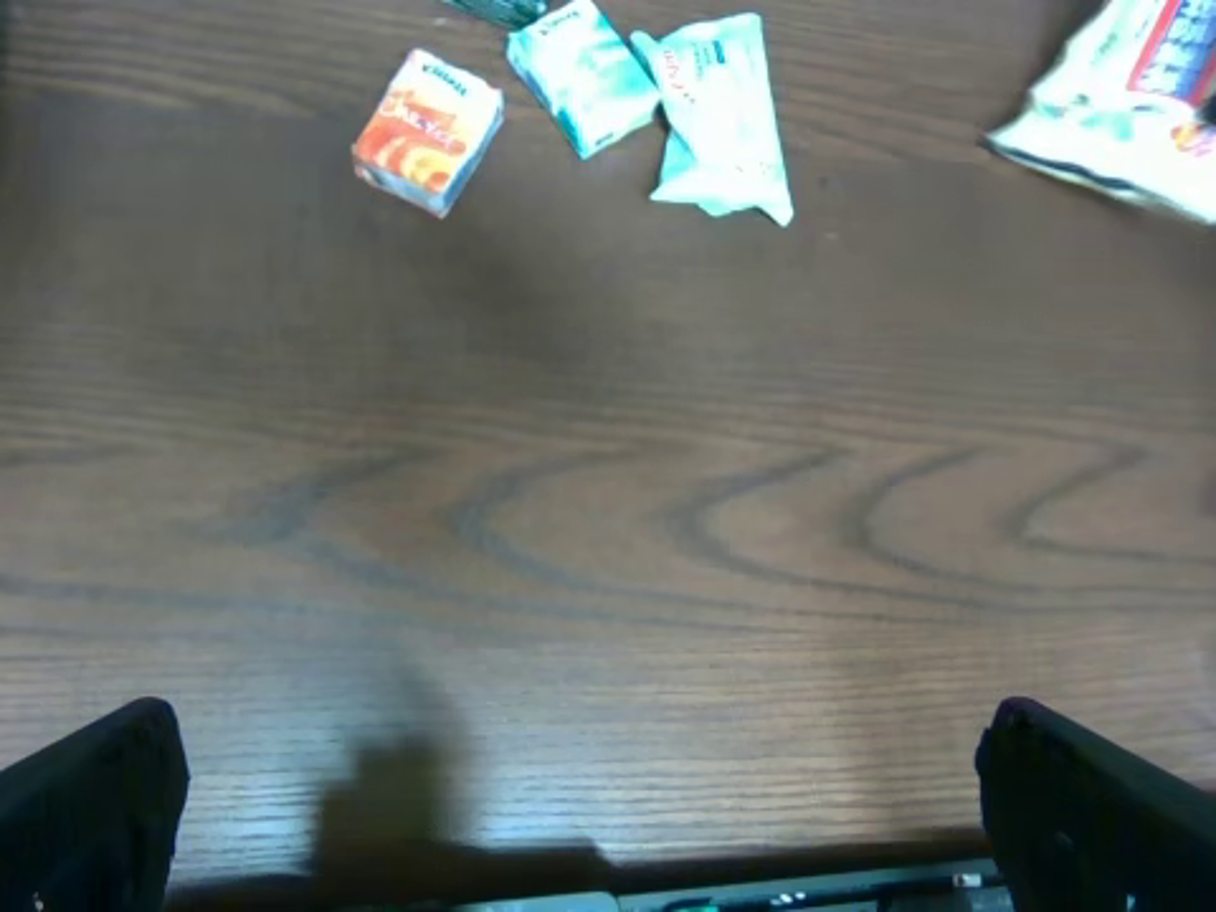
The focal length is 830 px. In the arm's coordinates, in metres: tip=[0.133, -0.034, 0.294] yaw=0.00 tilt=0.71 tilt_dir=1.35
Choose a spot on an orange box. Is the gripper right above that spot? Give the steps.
Orange box: at (442, 112)
Going straight down, the gripper lands at: (444, 678)
Offset right in the picture ~ -0.016 m
Offset up in the picture ~ 0.281 m
Picture right, in the arm's axes = (cos(yaw), sin(yaw)) = (cos(0.00), sin(0.00)) = (1.000, 0.000)
Picture up, in the arm's axes = (-sin(yaw), cos(yaw)) = (0.000, 1.000)
Move = offset right * picture right + offset up * picture up = -0.016 * (1.000, 0.000) + 0.281 * (0.000, 1.000) = (-0.016, 0.281) m
Goal = tip + move = (0.133, -0.034) + (-0.016, 0.281) = (0.117, 0.247) m
Length of the move = sqrt((-0.016)**2 + 0.281**2) = 0.281 m
Lined up (within 0.02 m)? 0.281 >= 0.02, so no
